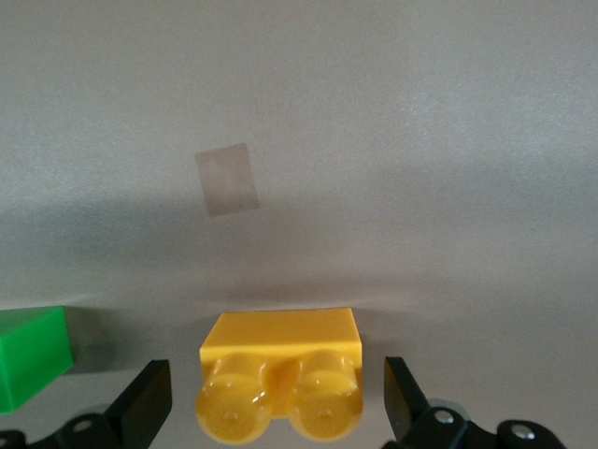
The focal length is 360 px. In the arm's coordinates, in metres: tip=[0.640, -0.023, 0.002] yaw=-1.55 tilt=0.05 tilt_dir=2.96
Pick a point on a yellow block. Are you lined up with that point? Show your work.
Yellow block: at (280, 369)
Where the gripper would land: (279, 365)
Error right in the picture: about 0.003 m
Error up in the picture: about 0.012 m
Picture right, in the arm's axes = (cos(yaw), sin(yaw)) = (cos(-1.55), sin(-1.55)) = (0.021, -1.000)
Picture up, in the arm's axes = (-sin(yaw), cos(yaw)) = (1.000, 0.021)
Move = error right * picture right + error up * picture up = 0.003 * (0.021, -1.000) + 0.012 * (1.000, 0.021) = (0.012, -0.003) m
New position = tip + move = (0.640, -0.023) + (0.012, -0.003) = (0.652, -0.026) m
Length of the move = sqrt(0.012^2 + (-0.003)^2) = 0.012 m
Lined up (within 0.02 m)? 0.012 < 0.02, so yes
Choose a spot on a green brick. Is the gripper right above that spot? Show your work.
Green brick: at (33, 354)
Where the gripper would land: (279, 365)
Error right in the picture: about -0.102 m
Error up in the picture: about 0.013 m
Picture right, in the arm's axes = (cos(yaw), sin(yaw)) = (cos(-1.55), sin(-1.55)) = (0.021, -1.000)
Picture up, in the arm's axes = (-sin(yaw), cos(yaw)) = (1.000, 0.021)
Move = error right * picture right + error up * picture up = -0.102 * (0.021, -1.000) + 0.013 * (1.000, 0.021) = (0.011, 0.102) m
New position = tip + move = (0.640, -0.023) + (0.011, 0.102) = (0.651, 0.079) m
Length of the move = sqrt(0.011^2 + 0.102^2) = 0.103 m
Lined up (within 0.02 m)? 0.103 >= 0.02, so no
